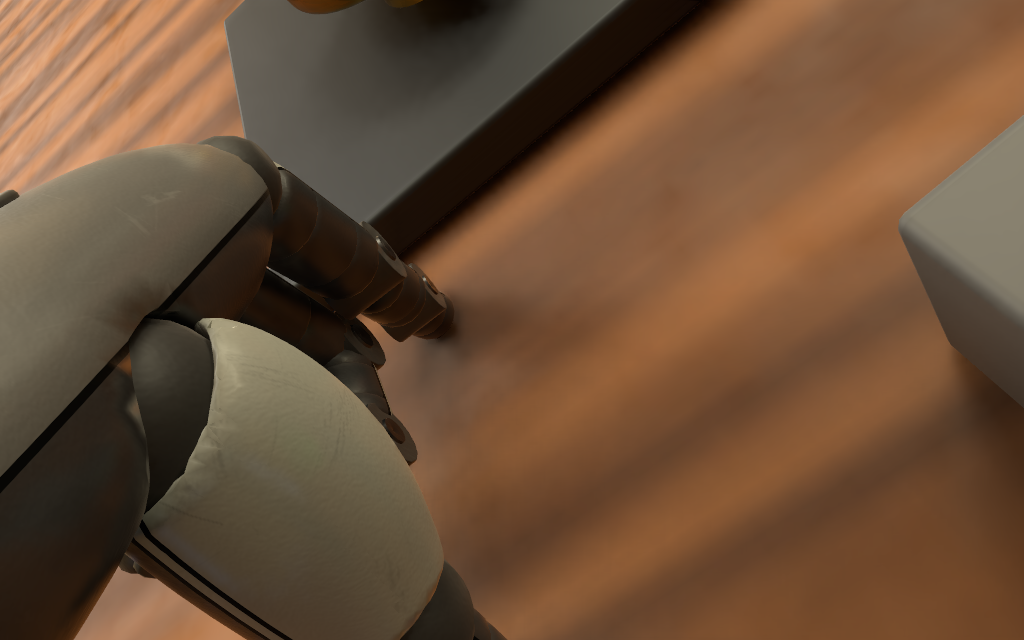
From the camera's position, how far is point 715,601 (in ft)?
0.407

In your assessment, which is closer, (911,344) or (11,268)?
(11,268)

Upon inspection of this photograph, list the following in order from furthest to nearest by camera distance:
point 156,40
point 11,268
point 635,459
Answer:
1. point 156,40
2. point 635,459
3. point 11,268

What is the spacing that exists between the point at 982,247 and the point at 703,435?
58 millimetres

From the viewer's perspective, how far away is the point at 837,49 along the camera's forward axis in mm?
156

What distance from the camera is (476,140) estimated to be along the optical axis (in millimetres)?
189

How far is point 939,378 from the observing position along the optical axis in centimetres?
12.0

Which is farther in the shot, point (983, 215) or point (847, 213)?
point (847, 213)

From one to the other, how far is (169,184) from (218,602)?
4.5 centimetres

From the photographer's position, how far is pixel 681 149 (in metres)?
0.168

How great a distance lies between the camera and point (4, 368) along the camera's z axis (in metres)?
0.060

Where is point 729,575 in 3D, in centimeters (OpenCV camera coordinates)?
(3.3, 3.9, 12.5)

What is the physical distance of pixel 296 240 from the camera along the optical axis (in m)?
0.125

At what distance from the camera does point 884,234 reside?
134 mm

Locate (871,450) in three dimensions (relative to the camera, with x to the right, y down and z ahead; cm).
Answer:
(5.3, 1.9, 12.1)

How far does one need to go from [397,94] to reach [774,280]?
0.116 meters

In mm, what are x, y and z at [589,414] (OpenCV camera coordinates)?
(14, 17, 152)

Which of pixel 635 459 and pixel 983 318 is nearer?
pixel 983 318

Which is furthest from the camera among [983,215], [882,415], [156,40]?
[156,40]

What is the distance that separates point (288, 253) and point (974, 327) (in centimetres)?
9.5

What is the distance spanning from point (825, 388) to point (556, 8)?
110 millimetres

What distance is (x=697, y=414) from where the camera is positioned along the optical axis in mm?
139

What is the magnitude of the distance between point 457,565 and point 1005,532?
90 millimetres
